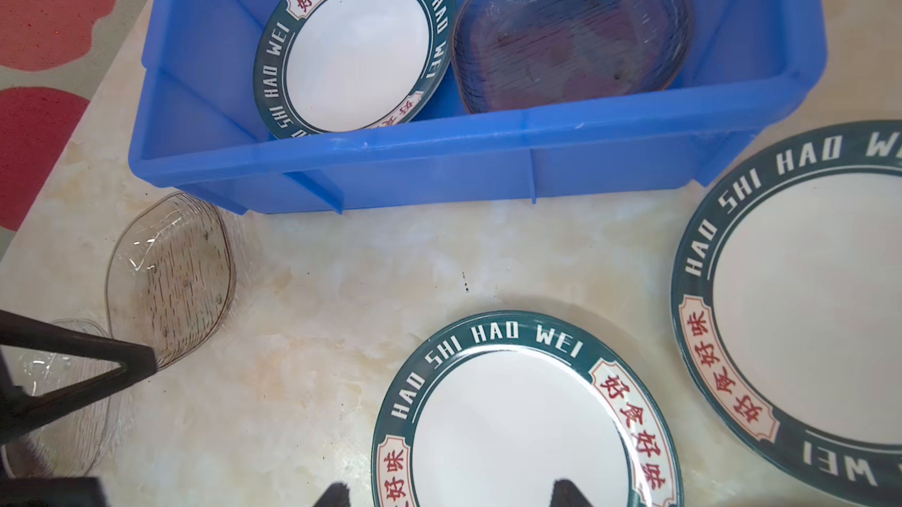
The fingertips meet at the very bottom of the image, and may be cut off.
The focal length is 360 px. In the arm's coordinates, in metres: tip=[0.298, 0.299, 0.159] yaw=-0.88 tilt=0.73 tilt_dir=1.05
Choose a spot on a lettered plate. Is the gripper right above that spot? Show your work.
Lettered plate: at (513, 435)
Where the gripper would land: (513, 429)
Error right in the picture ≈ 0.000 m
Error up in the picture ≈ -0.003 m
Picture right, in the arm's axes = (cos(yaw), sin(yaw)) = (cos(-0.88), sin(-0.88)) = (0.637, -0.771)
Picture up, in the arm's axes = (-sin(yaw), cos(yaw)) = (0.771, 0.637)
Move = error right × picture right + error up × picture up = 0.000 × (0.637, -0.771) + (-0.003) × (0.771, 0.637) = (-0.002, -0.002) m
Goal = tip + move = (0.298, 0.299) + (-0.002, -0.002) = (0.296, 0.297) m
Distance to move = √((-0.002)² + (-0.002)²) = 0.003 m
Lined up (within 0.02 m)? 0.003 < 0.02, so yes
